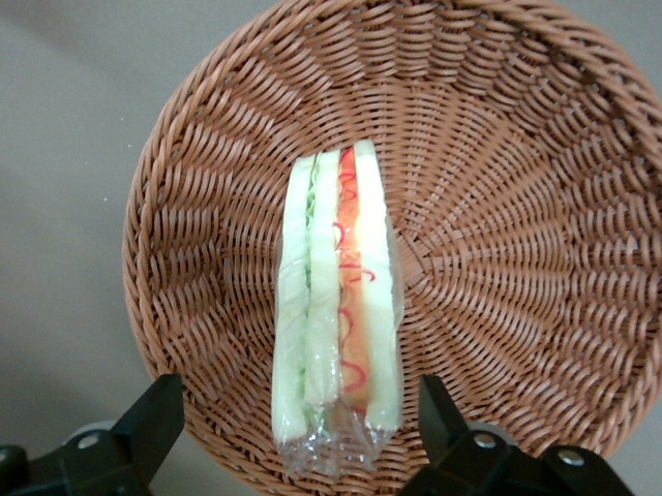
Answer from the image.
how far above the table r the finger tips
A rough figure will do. 10 cm
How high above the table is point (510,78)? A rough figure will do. 3 cm
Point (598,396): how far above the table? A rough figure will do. 5 cm
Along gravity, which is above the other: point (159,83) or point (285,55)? point (285,55)
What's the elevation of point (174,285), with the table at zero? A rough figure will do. 4 cm
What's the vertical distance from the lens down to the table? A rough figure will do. 26 cm
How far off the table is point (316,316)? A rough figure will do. 10 cm
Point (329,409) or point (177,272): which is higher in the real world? point (329,409)
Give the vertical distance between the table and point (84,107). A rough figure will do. 0 cm
